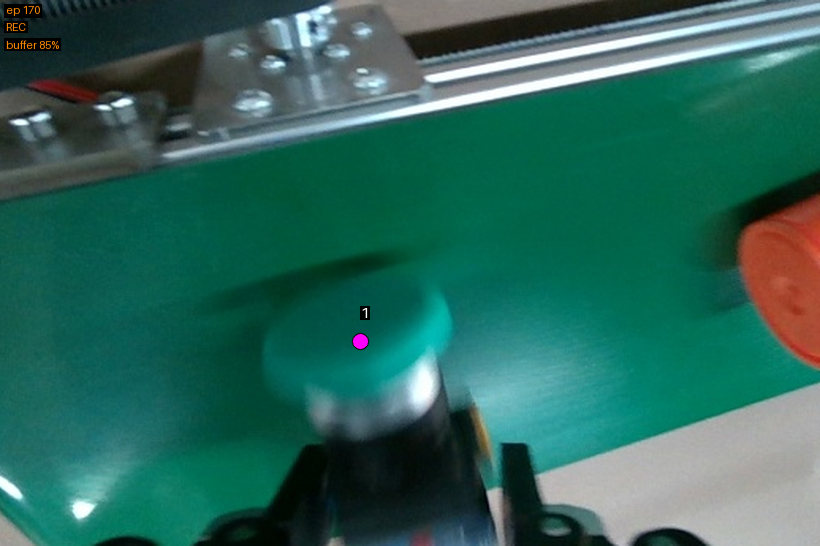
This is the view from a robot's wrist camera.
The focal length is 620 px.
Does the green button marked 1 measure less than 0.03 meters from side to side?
No.
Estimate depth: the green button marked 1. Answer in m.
Approximately 0.127 meters.
